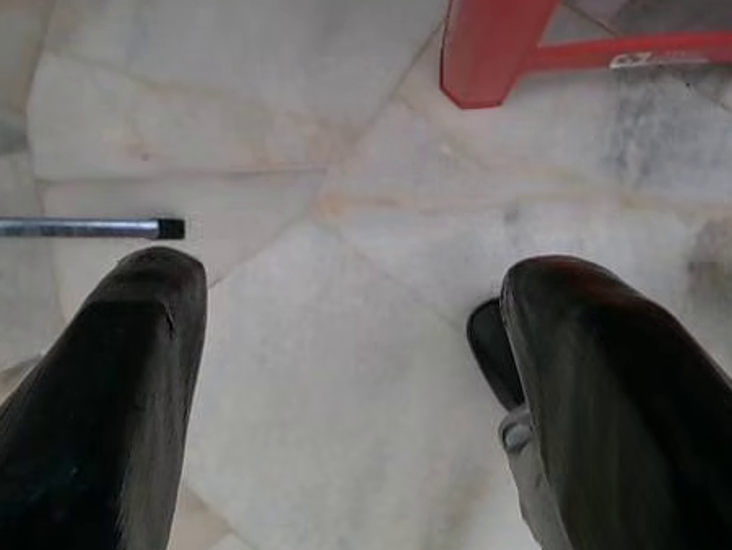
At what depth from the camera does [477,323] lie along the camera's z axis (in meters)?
0.657

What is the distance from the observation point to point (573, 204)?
0.655 m

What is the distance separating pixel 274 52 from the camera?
68.6 centimetres

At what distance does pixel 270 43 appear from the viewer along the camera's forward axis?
686 mm

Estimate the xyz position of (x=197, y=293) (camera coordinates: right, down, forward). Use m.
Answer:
(-0.025, 0.003, 0.096)

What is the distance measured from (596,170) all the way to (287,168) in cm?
30.5

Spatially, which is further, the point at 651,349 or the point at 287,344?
the point at 287,344

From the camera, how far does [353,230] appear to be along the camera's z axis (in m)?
0.681

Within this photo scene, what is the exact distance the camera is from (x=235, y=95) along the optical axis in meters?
0.694

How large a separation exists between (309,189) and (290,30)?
0.170 meters

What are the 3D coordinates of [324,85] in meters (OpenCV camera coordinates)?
(-0.043, -0.197, 0.680)

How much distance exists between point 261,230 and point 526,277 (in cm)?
61.4

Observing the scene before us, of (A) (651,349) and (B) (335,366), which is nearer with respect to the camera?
(A) (651,349)

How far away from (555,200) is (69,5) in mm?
578

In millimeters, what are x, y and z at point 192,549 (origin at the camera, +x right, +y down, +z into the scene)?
(-187, 295, 720)

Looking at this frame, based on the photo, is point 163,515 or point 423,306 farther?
point 423,306

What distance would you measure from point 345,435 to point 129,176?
0.364 meters

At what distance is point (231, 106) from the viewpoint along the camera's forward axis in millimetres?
695

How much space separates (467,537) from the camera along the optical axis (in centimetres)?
67.8

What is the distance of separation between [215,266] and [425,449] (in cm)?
28.7

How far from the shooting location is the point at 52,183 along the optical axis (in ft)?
2.394
